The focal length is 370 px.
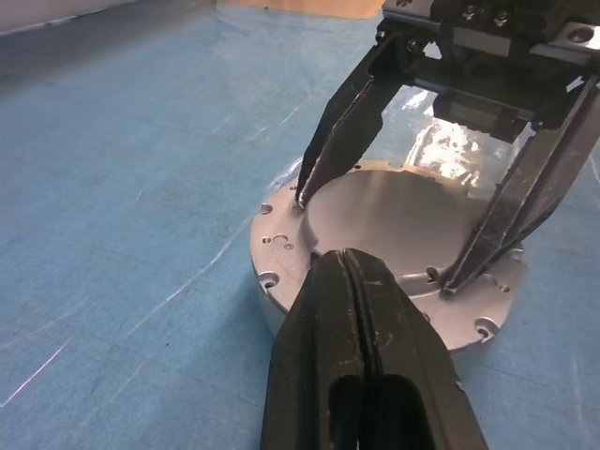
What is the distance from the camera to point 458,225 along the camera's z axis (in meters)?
0.120

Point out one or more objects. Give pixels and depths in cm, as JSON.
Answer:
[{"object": "motor housing", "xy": [272, 310], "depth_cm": 11.7}]

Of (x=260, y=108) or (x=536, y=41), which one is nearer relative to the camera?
(x=536, y=41)

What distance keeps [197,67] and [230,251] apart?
0.861 ft

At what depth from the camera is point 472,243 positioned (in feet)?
0.349

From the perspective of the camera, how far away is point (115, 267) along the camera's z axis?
0.538 ft

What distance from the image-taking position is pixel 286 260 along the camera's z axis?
0.124 meters

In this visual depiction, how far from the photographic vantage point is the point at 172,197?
0.667 ft

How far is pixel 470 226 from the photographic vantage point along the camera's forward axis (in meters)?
0.120

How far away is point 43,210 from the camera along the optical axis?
0.637 feet

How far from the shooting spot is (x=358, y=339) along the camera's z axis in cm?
6.5

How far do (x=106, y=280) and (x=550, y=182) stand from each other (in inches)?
6.66

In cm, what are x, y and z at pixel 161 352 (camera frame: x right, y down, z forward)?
(-5.1, 4.5, 13.3)

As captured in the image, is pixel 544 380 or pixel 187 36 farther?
pixel 187 36

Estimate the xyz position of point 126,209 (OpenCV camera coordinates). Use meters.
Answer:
(-0.093, -0.010, 0.195)

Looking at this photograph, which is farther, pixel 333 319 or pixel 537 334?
pixel 537 334

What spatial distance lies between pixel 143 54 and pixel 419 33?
0.349 m

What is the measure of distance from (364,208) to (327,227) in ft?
0.051
